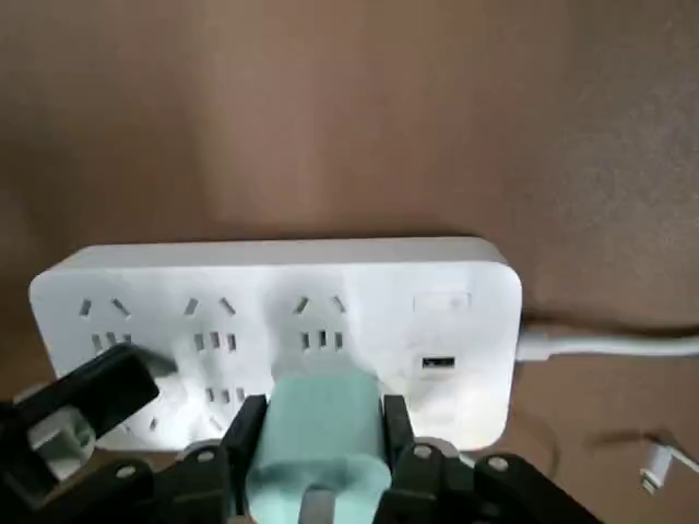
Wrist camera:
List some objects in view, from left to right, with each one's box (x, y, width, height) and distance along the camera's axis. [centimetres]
- white power strip: [31, 238, 491, 212], 15.4 cm
- white usb cable: [640, 440, 59, 55], 19.3 cm

